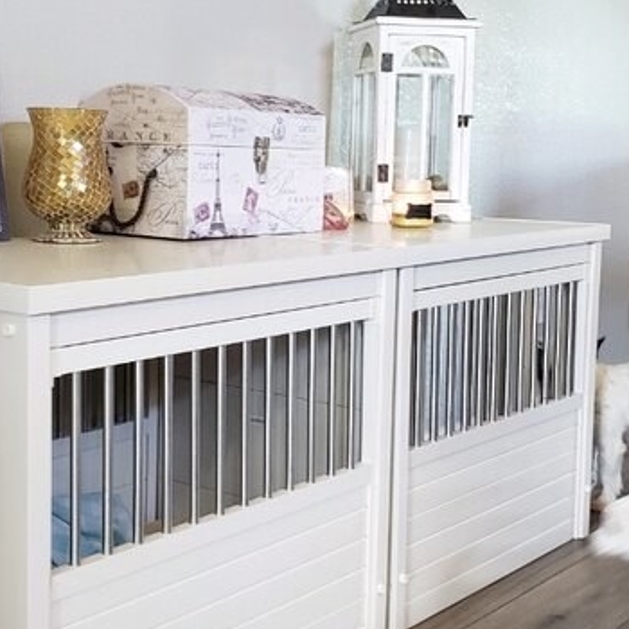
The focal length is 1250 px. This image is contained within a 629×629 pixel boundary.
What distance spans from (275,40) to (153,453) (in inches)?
30.6

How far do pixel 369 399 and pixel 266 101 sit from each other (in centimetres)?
42

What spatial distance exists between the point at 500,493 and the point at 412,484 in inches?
10.2

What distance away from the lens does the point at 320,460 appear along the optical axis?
5.04 feet

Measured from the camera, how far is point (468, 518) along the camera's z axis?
5.94ft

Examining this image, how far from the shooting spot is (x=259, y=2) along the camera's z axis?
200cm

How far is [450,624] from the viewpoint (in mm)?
1727

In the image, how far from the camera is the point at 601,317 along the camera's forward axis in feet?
10.4

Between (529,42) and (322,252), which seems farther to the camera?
(529,42)

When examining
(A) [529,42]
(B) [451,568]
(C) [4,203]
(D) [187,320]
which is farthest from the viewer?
(A) [529,42]

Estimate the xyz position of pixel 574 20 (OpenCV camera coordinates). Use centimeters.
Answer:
(60, -68, 289)

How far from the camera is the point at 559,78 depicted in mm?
2876

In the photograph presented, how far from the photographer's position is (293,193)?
1.69 m

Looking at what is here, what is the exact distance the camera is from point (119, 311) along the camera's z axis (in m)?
1.18

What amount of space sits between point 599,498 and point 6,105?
1295 mm

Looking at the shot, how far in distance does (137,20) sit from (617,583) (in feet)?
3.59

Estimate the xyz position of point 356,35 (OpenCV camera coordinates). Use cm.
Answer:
(7, -46, 205)

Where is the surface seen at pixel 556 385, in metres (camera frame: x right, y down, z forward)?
(0.39, 0.11, 2.03)

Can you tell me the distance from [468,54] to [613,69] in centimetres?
121

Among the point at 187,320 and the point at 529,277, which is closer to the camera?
the point at 187,320

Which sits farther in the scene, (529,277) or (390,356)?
(529,277)

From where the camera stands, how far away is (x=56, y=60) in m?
1.65

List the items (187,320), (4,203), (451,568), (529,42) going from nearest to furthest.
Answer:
(187,320), (4,203), (451,568), (529,42)
